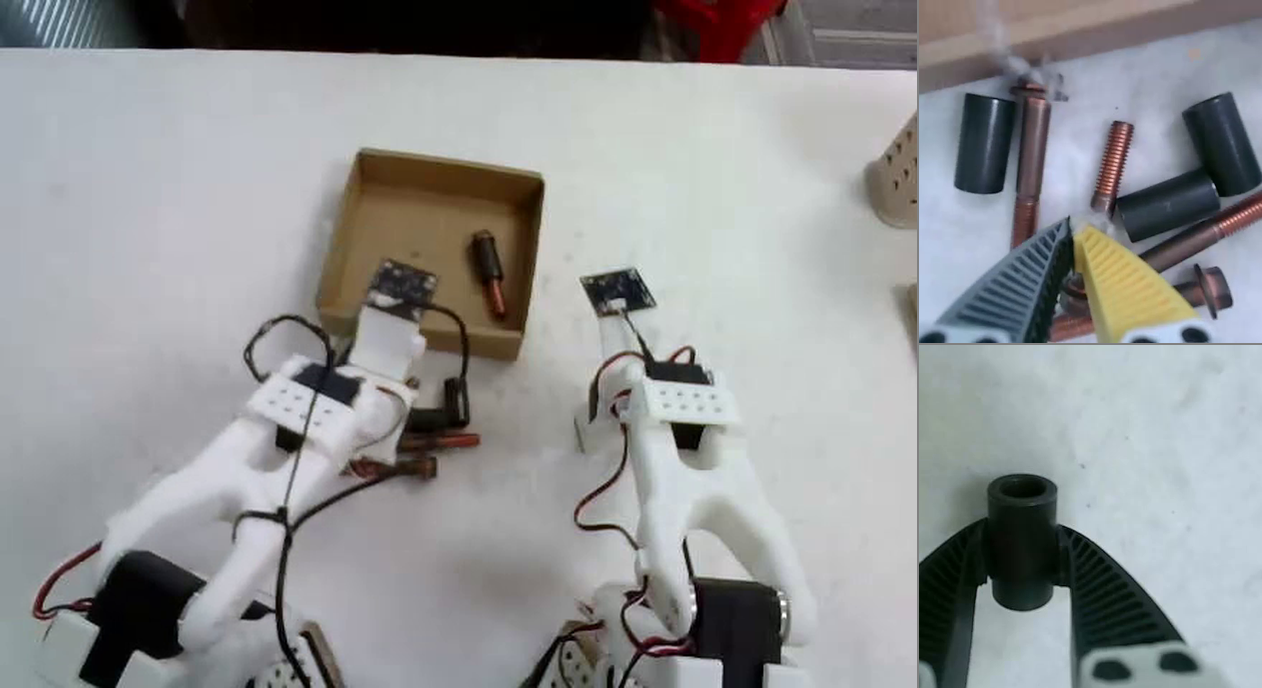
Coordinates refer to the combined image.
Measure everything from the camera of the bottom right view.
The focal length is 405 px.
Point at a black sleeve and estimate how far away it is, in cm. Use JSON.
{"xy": [1021, 533], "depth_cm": 11.0}
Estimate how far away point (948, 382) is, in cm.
11.2
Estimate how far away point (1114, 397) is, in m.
0.114
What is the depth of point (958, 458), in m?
0.119
